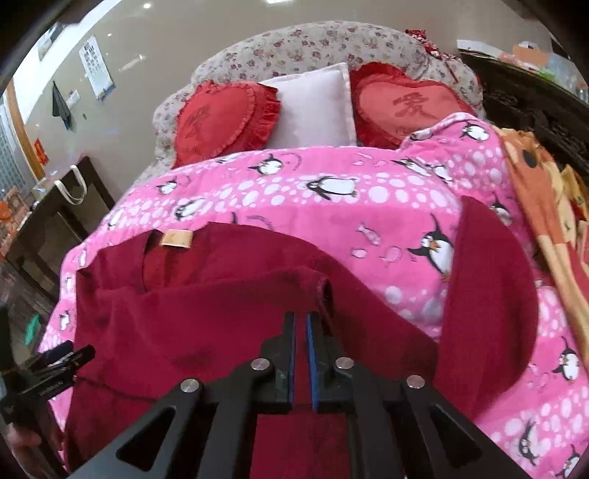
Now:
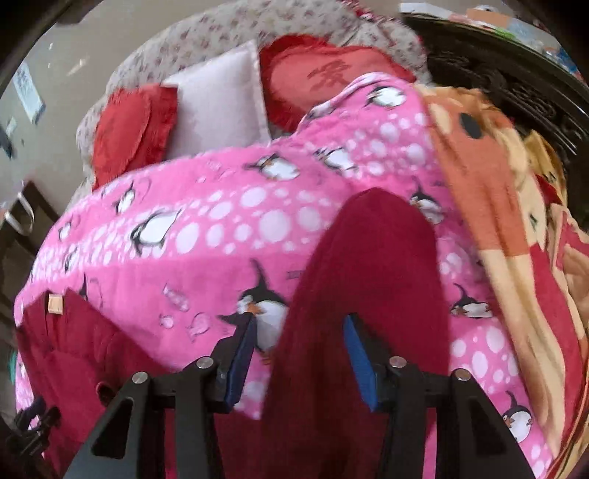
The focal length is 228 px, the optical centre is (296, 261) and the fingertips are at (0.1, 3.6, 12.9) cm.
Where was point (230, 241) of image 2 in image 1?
[415, 201]
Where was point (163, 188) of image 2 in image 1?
[319, 163]
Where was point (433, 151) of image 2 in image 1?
[507, 174]
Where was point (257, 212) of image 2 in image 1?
[425, 188]
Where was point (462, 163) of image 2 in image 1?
[525, 183]
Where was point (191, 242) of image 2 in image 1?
[383, 197]
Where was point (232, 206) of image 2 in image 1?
[405, 182]
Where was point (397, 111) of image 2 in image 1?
[484, 144]
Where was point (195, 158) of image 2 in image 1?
[340, 148]
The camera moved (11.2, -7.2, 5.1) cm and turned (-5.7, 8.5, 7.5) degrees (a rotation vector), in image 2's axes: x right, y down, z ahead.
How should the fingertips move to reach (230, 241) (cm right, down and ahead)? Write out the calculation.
In image 1: (415, 201)
Lens distortion: too large to triangulate
Estimated depth ≈ 13.7 cm
Right of the camera ≈ -4.1 cm
Down from the camera ≈ -1.3 cm
Offset = (right, down, depth) - fingertips = (-4.1, -1.3, 13.7) - (0.1, 3.6, 12.9) = (-4.2, -4.9, 0.8) cm
Would closing now pinch that exact spot? no
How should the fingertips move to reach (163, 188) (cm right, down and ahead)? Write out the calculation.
In image 1: (319, 163)
Lens distortion: too large to triangulate
Estimated depth ≈ 20.0 cm
Right of the camera ≈ -13.9 cm
Down from the camera ≈ -7.7 cm
Offset = (right, down, depth) - fingertips = (-13.9, -7.7, 20.0) - (0.1, 3.6, 12.9) = (-14.0, -11.3, 7.1) cm
Would closing now pinch that exact spot? no
